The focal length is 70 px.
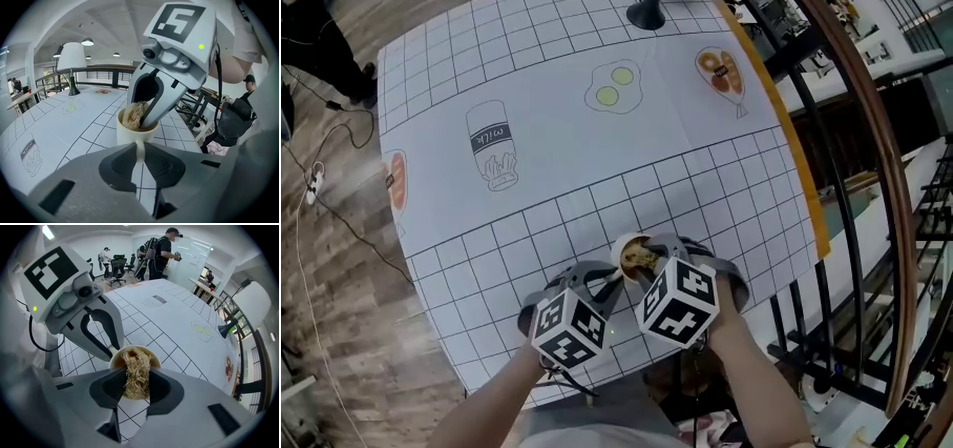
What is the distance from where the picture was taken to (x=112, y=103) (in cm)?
35.5

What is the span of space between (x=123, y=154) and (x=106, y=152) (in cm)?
2.1

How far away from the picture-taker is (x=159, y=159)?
0.212 feet

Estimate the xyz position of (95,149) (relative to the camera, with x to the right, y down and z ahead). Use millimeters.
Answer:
(-111, 99, 133)

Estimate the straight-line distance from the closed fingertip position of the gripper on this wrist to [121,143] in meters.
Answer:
0.05

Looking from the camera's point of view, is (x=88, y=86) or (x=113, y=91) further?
(x=88, y=86)

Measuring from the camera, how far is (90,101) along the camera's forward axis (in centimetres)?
33.7

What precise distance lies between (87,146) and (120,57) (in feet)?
22.01

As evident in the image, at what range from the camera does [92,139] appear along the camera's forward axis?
0.15 meters

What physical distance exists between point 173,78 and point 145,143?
0.356 feet

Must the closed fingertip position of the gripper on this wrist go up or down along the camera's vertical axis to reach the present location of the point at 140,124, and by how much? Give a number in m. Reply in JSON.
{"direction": "up", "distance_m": 0.029}

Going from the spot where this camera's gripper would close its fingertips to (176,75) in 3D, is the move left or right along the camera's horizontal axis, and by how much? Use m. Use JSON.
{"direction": "right", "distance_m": 0.039}

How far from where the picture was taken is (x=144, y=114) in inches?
4.35

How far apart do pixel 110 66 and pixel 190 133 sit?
2.924 feet

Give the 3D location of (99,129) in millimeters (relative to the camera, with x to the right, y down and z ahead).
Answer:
(-129, 62, 189)

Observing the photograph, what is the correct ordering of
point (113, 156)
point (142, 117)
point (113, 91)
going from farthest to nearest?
point (113, 91) > point (142, 117) > point (113, 156)

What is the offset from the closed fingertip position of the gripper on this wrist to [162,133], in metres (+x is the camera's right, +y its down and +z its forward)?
(0.075, 0.030, 0.112)

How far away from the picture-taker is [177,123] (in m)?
0.29

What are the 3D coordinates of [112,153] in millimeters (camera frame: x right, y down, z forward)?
(-30, 47, 63)

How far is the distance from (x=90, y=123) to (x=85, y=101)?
21.0 cm

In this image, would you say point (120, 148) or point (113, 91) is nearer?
point (120, 148)

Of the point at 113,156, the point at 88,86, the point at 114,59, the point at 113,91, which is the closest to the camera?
the point at 113,156

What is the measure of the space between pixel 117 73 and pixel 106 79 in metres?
6.44

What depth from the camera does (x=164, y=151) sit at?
0.07 m

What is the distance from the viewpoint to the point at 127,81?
5924 mm

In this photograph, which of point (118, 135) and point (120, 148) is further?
point (118, 135)

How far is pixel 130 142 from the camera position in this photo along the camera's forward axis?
111 mm
